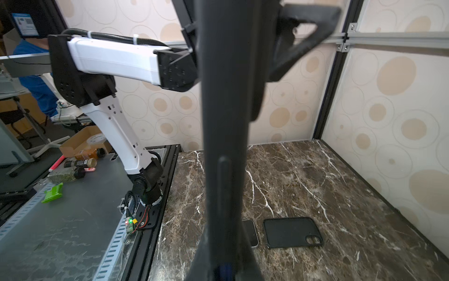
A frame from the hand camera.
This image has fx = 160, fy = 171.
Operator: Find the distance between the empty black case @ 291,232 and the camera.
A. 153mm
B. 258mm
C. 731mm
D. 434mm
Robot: D
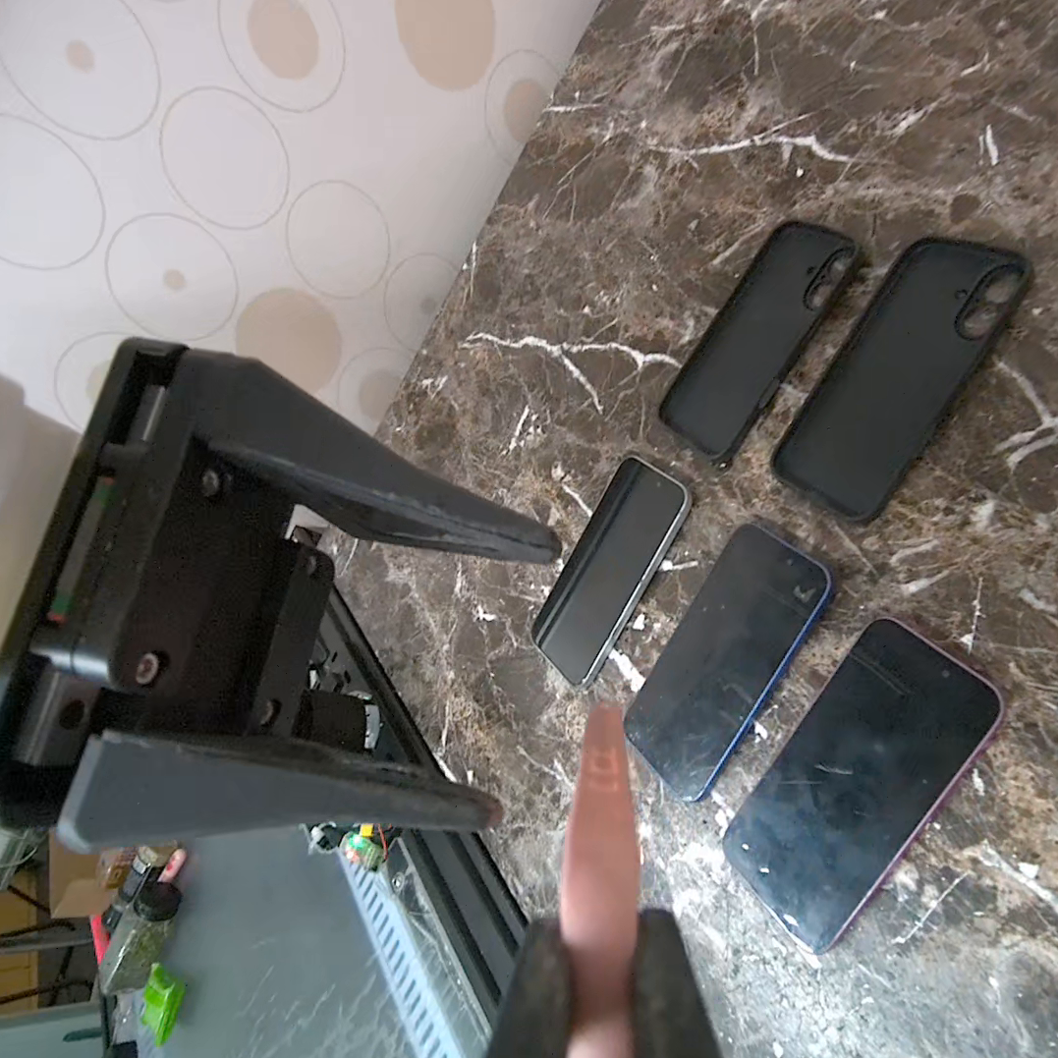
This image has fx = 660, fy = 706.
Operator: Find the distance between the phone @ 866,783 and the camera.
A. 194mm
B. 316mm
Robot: B
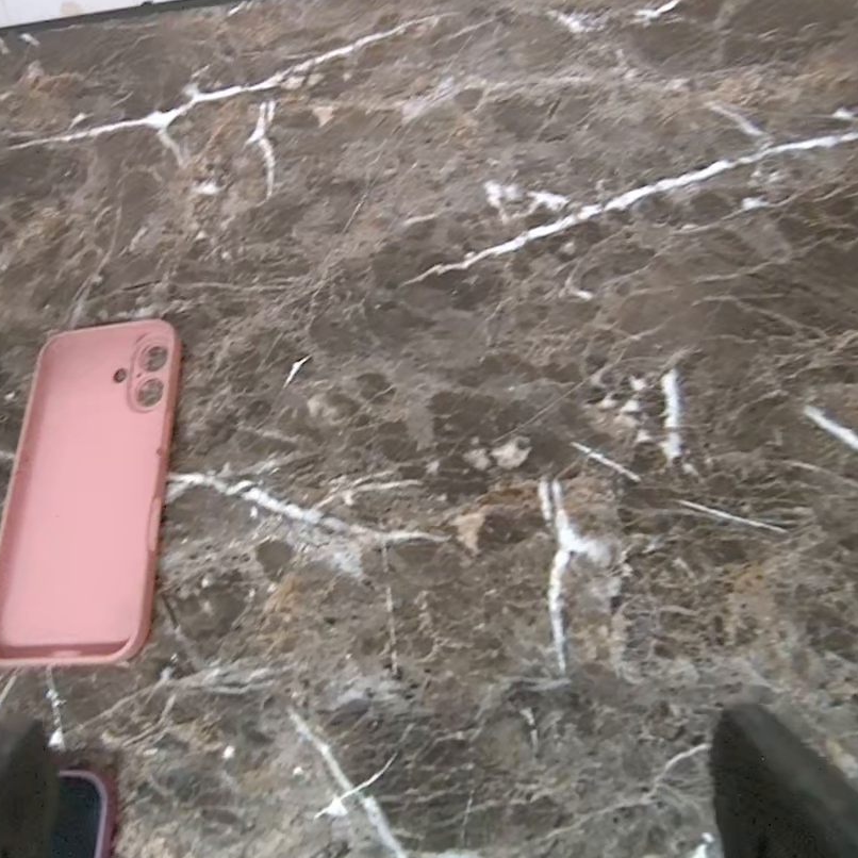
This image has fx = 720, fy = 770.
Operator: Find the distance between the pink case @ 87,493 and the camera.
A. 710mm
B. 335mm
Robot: B
